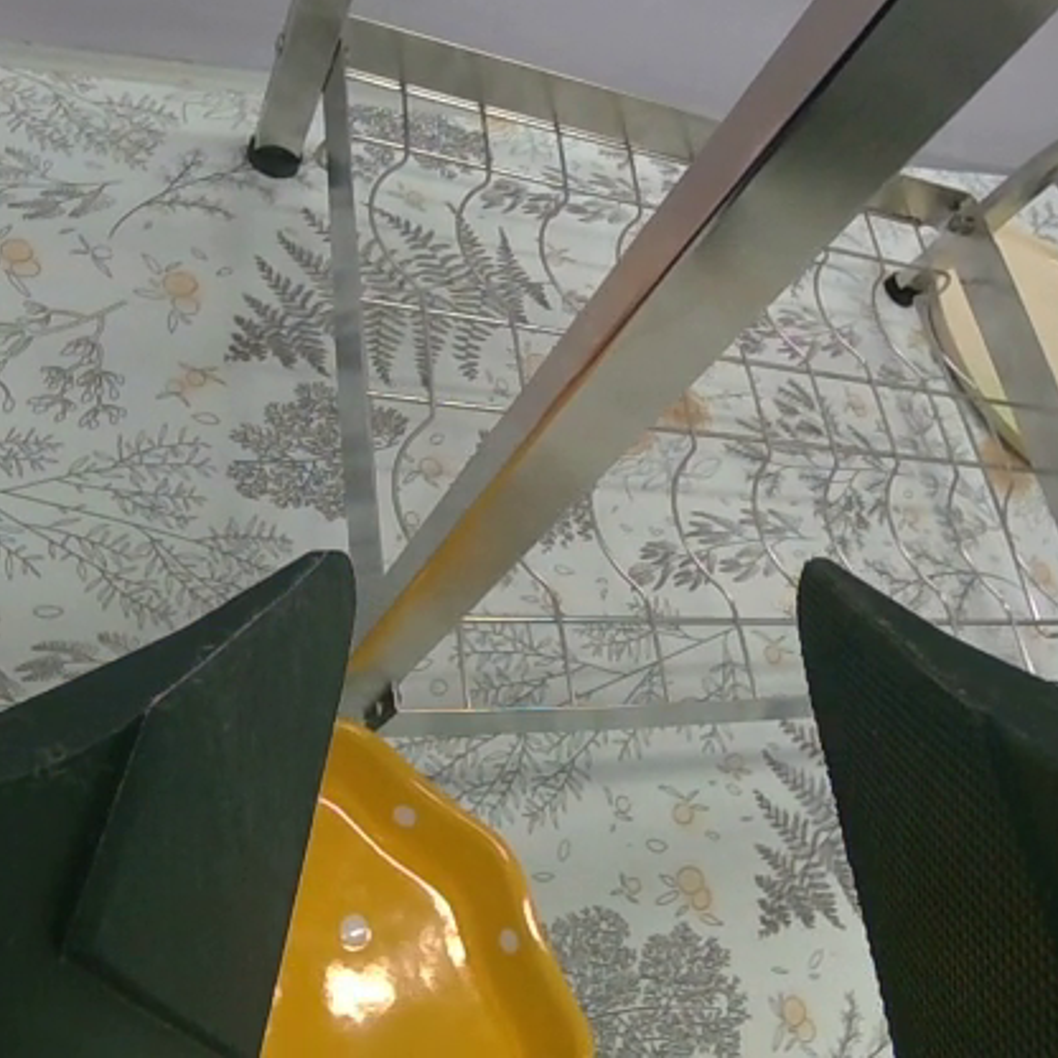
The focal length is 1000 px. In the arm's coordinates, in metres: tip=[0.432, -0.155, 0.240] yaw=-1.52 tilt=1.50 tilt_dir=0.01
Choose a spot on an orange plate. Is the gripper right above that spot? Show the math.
Orange plate: pixel (420, 954)
Where the gripper would land: (255, 867)
Gap right in the picture ≈ 0.034 m
Gap up in the picture ≈ -0.030 m
Picture right, in the arm's axes = (cos(yaw), sin(yaw)) = (cos(-1.52), sin(-1.52)) = (0.051, -0.999)
Picture up, in the arm's axes = (-sin(yaw), cos(yaw)) = (0.999, 0.051)
Move = gap right × picture right + gap up × picture up = 0.034 × (0.051, -0.999) + (-0.030) × (0.999, 0.051) = (-0.028, -0.035) m
Goal = tip + move = (0.432, -0.155) + (-0.028, -0.035) = (0.404, -0.190) m
Distance to move = √((-0.028)² + (-0.035)²) = 0.045 m
Lined up (within 0.02 m)? 0.045 ≥ 0.02, so no
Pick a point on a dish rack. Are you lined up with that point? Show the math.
Dish rack: pixel (764, 255)
Where the gripper would land: (255, 867)
Gap right in the picture ≈ 0.003 m
Gap up in the picture ≈ 0.024 m
Picture right, in the arm's axes = (cos(yaw), sin(yaw)) = (cos(-1.52), sin(-1.52)) = (0.051, -0.999)
Picture up, in the arm's axes = (-sin(yaw), cos(yaw)) = (0.999, 0.051)
Move = gap right × picture right + gap up × picture up = 0.003 × (0.051, -0.999) + 0.024 × (0.999, 0.051) = (0.024, -0.002) m
Goal = tip + move = (0.432, -0.155) + (0.024, -0.002) = (0.456, -0.157) m
Distance to move = √(0.024² + (-0.002)²) = 0.024 m
Lined up (within 0.02 m)? 0.024 ≥ 0.02, so no
